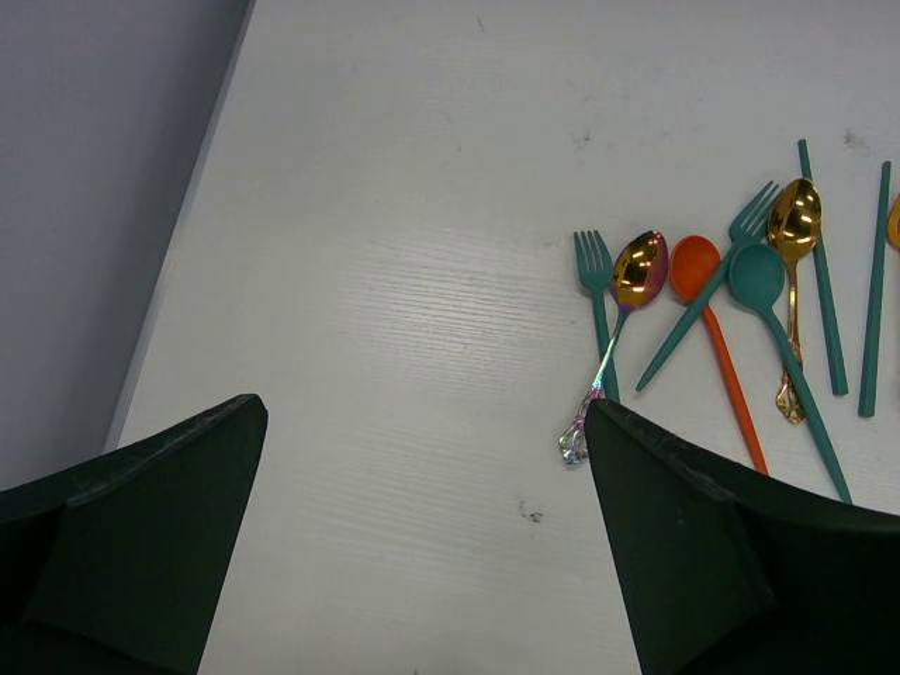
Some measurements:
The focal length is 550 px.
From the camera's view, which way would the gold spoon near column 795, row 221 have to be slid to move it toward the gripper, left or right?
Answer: left
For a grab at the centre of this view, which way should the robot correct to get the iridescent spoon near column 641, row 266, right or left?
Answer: right
